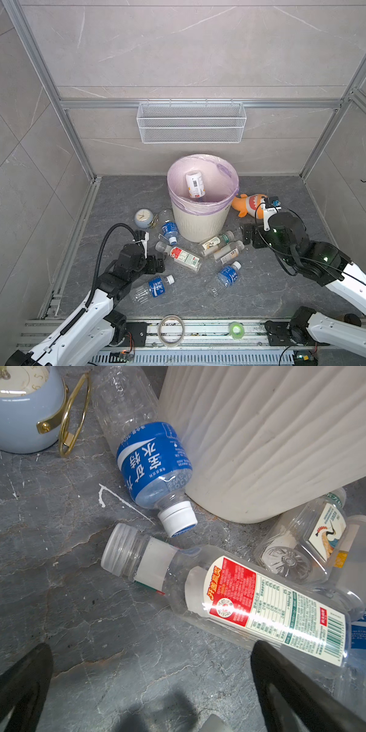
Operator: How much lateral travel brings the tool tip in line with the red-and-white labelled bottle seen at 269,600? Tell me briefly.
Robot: 8.9 centimeters to the right, more or less.
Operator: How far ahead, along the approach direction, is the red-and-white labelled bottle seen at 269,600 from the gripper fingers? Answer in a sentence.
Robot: That'd be 5.7 centimeters.
